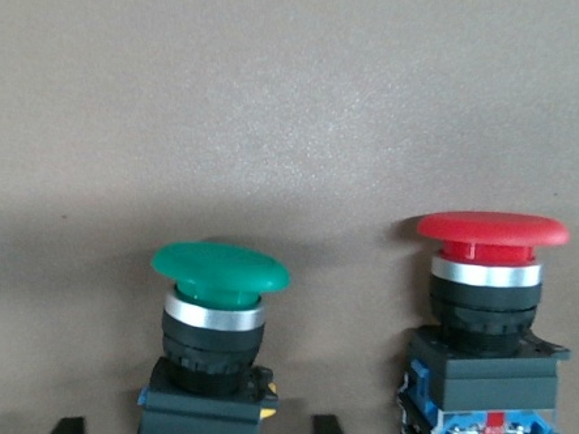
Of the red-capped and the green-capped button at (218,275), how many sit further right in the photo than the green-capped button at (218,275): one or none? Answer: one
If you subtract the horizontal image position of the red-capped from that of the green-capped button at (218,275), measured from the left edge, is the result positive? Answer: no
